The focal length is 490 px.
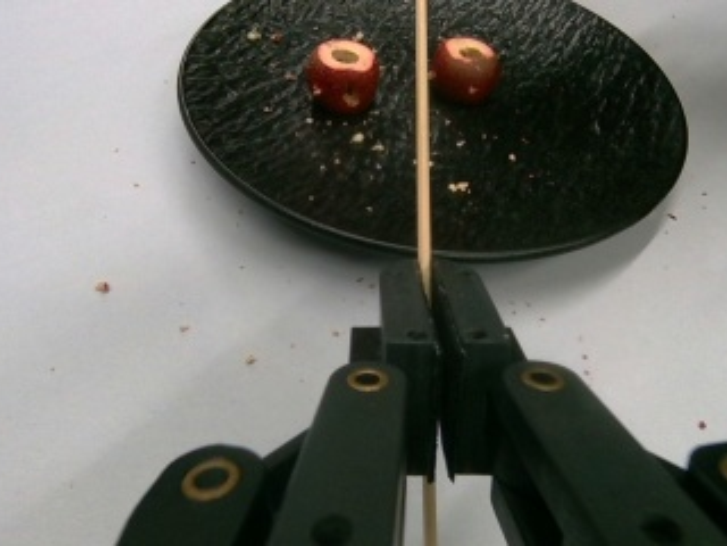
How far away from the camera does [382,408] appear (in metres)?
0.07

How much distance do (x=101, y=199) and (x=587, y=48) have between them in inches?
8.93

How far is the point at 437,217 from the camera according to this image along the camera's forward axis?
166mm

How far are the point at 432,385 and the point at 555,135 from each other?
0.16 meters

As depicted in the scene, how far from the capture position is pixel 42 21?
0.26 meters

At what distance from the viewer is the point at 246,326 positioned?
0.15m

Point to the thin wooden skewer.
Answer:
(421, 137)

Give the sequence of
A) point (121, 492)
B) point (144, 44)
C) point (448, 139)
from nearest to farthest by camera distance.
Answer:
point (121, 492)
point (448, 139)
point (144, 44)

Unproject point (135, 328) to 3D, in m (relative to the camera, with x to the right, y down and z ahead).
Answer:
(-0.070, 0.017, 0.153)

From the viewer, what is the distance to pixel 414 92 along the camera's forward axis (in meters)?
0.22

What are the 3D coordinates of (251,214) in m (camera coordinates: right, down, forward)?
(-0.041, -0.021, 0.183)

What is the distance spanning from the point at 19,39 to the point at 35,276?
0.16 meters

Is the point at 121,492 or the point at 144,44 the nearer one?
the point at 121,492

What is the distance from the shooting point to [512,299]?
0.17m

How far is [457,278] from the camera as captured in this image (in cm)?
9.5

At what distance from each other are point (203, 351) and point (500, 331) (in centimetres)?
10.1

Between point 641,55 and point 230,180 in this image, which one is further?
point 641,55

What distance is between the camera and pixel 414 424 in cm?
7.8
